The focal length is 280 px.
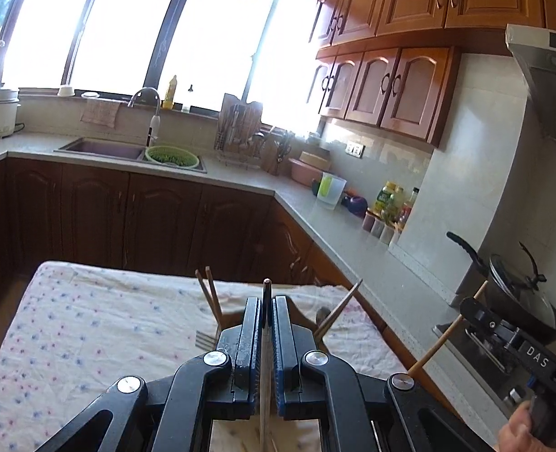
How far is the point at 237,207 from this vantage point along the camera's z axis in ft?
4.524

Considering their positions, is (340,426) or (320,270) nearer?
(340,426)

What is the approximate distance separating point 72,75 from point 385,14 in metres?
1.951

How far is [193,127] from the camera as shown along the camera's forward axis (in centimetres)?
163.3

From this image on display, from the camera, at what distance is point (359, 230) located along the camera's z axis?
121.6cm

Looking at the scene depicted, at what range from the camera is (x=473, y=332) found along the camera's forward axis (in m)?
0.601

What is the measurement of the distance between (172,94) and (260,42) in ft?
2.453

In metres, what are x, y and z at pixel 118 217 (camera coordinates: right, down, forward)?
(-0.765, -0.044, 1.188)

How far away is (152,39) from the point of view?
1.452 m

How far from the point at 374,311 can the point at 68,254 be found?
4.647 feet

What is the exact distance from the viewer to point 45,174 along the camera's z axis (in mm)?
958

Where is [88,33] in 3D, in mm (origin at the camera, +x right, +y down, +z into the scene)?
(-1280, -1353, 1249)

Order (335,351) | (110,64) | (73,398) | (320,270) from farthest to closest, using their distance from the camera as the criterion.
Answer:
1. (110,64)
2. (320,270)
3. (335,351)
4. (73,398)

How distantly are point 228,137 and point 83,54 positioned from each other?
4.140ft

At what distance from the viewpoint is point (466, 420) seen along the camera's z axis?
354mm

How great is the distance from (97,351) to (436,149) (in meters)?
1.154

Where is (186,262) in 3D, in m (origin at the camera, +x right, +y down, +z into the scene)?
(-0.477, 0.192, 1.408)

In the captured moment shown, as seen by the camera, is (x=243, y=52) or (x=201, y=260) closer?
(x=201, y=260)

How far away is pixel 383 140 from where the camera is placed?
4.917ft

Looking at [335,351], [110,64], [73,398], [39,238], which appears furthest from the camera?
[110,64]

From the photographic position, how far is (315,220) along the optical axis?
1.140 m

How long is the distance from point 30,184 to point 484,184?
185.8 cm

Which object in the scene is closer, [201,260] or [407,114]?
[407,114]
